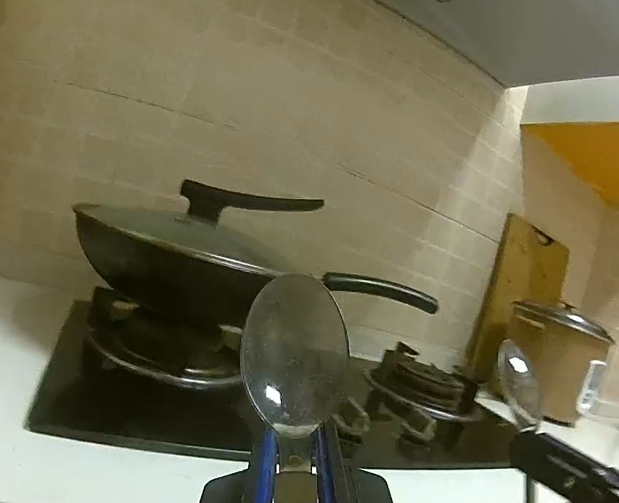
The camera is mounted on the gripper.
Question: point column 398, row 30 or point column 75, row 1 nearer to camera
Return JSON.
Answer: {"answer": "point column 75, row 1"}

Question: point column 121, row 402 or point column 354, row 268 nearer to camera
Return JSON.
Answer: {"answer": "point column 121, row 402"}

Question: point column 612, row 454 or point column 147, row 413 nearer to camera
Return JSON.
Answer: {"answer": "point column 147, row 413"}

